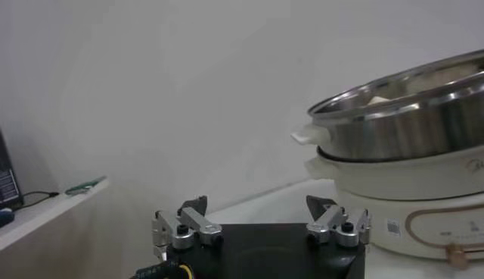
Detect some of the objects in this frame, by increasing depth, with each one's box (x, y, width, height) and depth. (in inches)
1. white electric cooking pot: [291, 50, 193, 213]; 11.1 in
2. green object: [64, 176, 43, 20]; 21.4 in
3. black laptop: [0, 131, 23, 78]; 25.4 in

